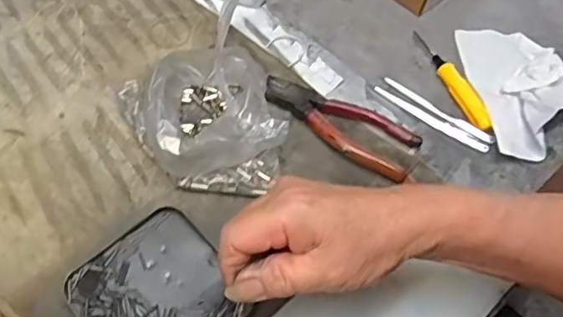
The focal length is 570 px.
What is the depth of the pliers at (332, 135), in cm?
47.7
